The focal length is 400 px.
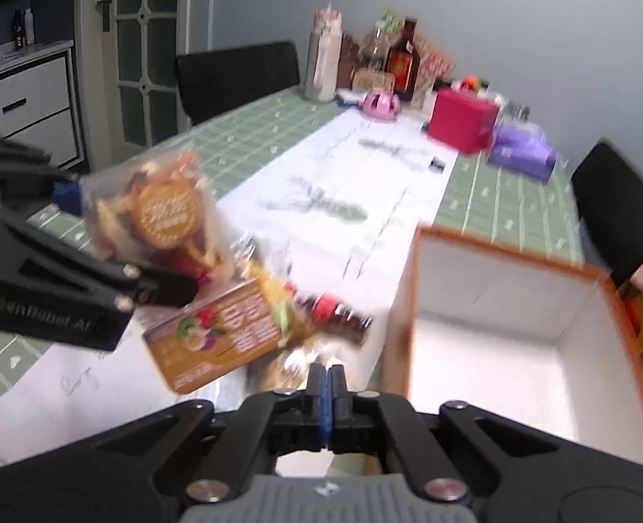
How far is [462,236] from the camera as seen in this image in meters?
0.36

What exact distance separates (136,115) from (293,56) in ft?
3.75

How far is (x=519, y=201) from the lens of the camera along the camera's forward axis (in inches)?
27.29

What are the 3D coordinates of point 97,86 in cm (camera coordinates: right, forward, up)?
(-115.9, 172.8, 91.1)

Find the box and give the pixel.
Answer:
(399, 324)

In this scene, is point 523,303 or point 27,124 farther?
point 27,124

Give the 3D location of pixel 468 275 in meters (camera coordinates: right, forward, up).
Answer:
(0.140, 0.372, -0.012)

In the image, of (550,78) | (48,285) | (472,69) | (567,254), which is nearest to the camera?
(48,285)

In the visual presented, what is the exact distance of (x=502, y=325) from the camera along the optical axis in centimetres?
39.5

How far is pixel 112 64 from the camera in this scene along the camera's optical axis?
168.2 centimetres

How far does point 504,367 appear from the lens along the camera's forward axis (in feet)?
1.26

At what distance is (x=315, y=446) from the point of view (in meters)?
0.10

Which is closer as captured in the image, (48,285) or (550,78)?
(48,285)

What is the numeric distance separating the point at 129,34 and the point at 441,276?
189.5 cm

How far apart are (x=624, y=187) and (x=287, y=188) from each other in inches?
26.74

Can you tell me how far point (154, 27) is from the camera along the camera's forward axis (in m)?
1.47

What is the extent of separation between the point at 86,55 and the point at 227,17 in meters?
0.93

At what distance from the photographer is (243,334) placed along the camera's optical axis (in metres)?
0.21
